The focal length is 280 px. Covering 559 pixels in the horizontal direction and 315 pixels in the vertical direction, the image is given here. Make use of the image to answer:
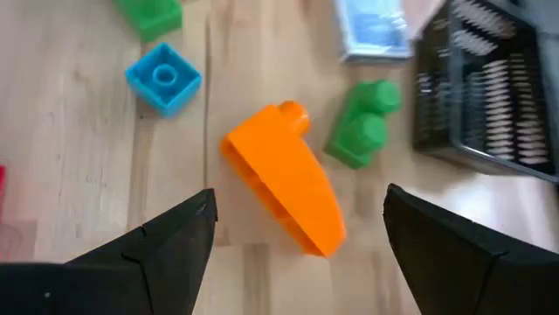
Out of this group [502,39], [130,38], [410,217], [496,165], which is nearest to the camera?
[410,217]

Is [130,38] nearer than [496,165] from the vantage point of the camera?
Yes

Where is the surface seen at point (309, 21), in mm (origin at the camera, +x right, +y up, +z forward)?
(27, 114, 244)

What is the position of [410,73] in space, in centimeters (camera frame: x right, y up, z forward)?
(12.7, 7.7, 27.0)

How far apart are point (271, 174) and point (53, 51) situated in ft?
0.515

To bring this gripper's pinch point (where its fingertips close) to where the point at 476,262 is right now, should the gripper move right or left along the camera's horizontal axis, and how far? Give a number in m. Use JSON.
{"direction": "right", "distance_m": 0.038}

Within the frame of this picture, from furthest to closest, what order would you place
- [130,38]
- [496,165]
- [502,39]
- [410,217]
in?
[502,39] → [496,165] → [130,38] → [410,217]

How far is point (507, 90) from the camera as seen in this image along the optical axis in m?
0.270

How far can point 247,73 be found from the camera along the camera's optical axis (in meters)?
0.217

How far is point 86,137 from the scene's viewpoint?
0.571 feet

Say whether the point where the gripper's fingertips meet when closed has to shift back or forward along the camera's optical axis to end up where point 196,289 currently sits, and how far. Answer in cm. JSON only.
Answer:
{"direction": "back", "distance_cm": 1.9}

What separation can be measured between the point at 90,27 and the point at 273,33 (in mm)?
130

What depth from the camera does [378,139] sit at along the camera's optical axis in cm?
19.6

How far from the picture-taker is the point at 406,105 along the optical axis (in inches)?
10.27

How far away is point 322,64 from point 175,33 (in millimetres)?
119

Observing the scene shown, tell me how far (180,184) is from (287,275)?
0.320 ft

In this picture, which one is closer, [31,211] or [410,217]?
[410,217]

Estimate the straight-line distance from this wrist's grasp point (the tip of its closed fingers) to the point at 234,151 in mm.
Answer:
84

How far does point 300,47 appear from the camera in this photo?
0.775ft

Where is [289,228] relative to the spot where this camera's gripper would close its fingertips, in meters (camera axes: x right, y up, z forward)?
(-0.003, -0.032, 0.085)

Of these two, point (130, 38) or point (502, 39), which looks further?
point (502, 39)

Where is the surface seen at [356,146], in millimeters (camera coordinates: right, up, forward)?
(55, 5, 199)

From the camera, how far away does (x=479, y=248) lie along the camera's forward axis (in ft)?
0.224

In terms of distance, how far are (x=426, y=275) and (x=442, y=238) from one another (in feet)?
0.053

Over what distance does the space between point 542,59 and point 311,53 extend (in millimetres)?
214

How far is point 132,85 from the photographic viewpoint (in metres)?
0.170

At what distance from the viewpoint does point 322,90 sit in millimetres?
236
